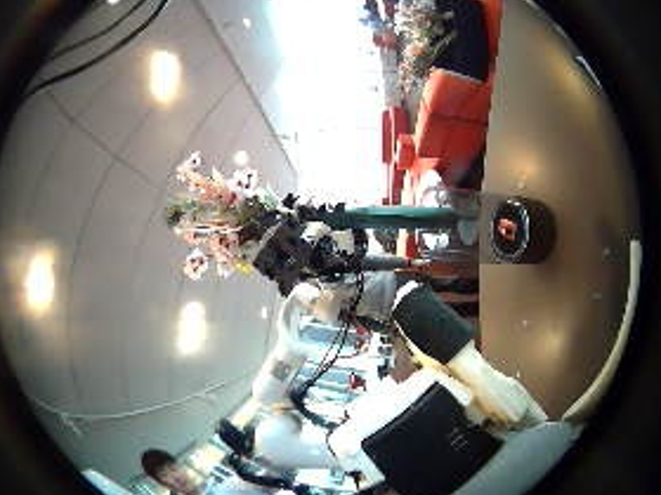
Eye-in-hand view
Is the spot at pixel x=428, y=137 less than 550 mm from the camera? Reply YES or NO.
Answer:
NO
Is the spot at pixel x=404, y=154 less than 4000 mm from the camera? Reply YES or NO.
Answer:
YES
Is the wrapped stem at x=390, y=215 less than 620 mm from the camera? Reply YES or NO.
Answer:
YES
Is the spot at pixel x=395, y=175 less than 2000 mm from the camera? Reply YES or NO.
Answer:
NO
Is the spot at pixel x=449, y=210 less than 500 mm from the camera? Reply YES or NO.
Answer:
YES
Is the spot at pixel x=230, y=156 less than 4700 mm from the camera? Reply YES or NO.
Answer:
YES
